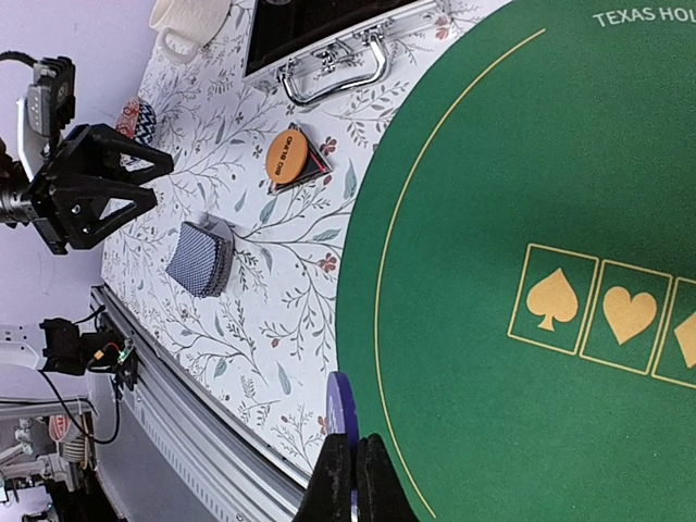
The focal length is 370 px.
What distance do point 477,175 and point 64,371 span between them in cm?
63.2

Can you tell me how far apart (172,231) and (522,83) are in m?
0.429

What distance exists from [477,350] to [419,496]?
0.117 m

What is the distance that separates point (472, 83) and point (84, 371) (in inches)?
26.13

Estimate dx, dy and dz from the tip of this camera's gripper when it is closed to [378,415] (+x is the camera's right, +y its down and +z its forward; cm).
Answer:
(1.9, 6.0, 15.5)

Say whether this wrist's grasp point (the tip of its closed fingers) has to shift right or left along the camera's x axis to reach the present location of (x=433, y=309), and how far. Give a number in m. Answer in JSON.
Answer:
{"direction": "right", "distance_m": 0.052}

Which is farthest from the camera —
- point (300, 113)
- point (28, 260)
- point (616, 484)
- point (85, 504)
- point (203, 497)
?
point (85, 504)

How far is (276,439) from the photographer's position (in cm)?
31.2

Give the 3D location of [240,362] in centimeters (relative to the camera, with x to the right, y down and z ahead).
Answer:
(-10.7, 10.2, 34.6)

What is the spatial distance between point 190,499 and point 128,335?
283 mm

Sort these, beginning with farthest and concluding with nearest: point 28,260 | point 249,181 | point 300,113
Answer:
point 28,260
point 249,181
point 300,113

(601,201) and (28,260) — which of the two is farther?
(28,260)

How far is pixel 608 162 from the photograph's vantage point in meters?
0.170

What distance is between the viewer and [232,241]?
365mm

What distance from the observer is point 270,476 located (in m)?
0.317

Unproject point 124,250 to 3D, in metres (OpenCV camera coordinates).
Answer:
(-0.392, -0.014, 0.565)

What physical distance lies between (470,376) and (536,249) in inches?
3.40

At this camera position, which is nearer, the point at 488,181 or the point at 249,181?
the point at 488,181

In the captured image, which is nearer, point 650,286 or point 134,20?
point 650,286

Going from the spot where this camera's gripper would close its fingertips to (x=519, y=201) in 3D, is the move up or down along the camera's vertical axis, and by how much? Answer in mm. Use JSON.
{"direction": "up", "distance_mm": 86}

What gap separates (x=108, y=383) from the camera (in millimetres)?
612

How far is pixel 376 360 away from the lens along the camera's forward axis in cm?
25.3

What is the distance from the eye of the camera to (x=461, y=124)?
22.5cm

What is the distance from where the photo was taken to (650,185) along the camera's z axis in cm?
15.4

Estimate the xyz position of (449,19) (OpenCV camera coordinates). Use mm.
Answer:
(75, -180, 232)

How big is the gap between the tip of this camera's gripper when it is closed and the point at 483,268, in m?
0.151

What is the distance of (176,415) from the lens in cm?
42.9
